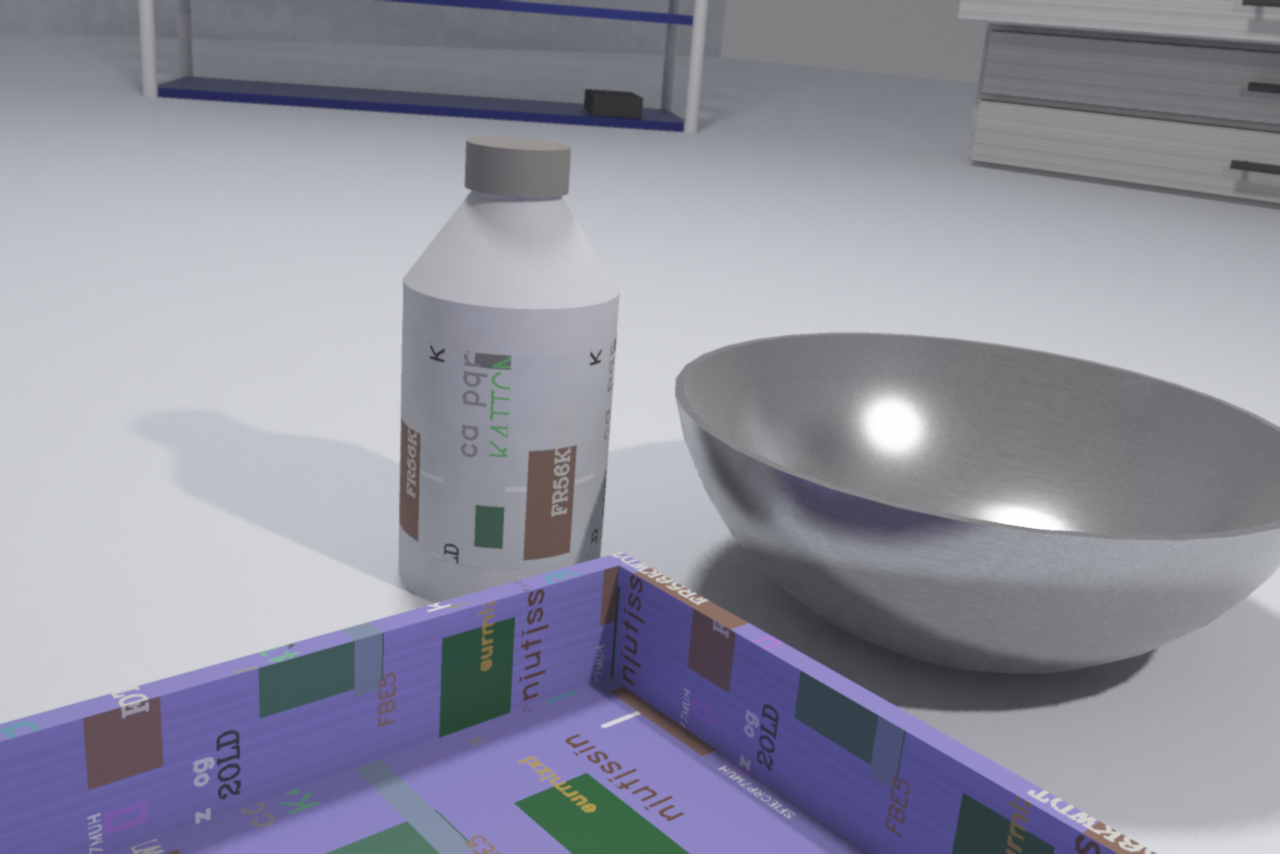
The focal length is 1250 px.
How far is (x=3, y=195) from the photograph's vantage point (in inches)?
37.77

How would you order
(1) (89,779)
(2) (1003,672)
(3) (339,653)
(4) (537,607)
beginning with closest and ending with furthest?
(1) (89,779)
(3) (339,653)
(4) (537,607)
(2) (1003,672)

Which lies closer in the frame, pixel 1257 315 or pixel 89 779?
pixel 89 779

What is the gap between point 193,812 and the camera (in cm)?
26.3

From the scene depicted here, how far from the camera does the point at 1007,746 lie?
12.73 inches

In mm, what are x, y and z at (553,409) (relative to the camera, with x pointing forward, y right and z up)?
(354, -24, 5)

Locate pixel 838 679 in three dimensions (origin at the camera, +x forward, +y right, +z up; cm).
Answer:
(27.7, 4.4, -5.6)

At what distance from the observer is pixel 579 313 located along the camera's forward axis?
350 millimetres

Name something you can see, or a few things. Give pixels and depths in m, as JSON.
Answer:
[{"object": "bowl", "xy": [989, 467], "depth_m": 0.456}]

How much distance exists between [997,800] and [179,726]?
6.45 inches

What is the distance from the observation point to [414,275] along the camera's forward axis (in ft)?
1.173

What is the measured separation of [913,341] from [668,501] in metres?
0.109

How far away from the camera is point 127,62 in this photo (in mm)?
2393

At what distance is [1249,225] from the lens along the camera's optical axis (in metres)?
1.364

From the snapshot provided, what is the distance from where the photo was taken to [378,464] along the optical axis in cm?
48.0

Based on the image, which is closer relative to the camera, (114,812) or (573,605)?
(114,812)

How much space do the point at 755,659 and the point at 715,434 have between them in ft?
0.236

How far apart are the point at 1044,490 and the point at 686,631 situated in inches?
7.59
